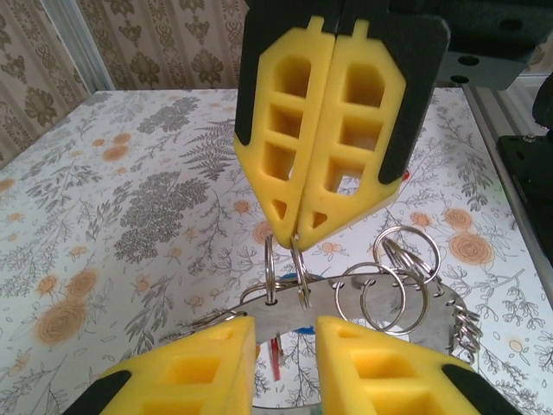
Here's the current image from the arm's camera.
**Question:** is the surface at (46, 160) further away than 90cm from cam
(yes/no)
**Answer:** No

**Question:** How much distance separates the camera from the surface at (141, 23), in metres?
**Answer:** 0.642m

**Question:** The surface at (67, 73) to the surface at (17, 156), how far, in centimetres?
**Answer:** 20.6cm

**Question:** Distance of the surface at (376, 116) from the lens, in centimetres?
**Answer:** 8.5cm

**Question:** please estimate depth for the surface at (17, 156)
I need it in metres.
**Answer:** 0.582m

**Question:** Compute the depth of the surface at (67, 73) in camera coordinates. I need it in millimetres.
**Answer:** 675mm

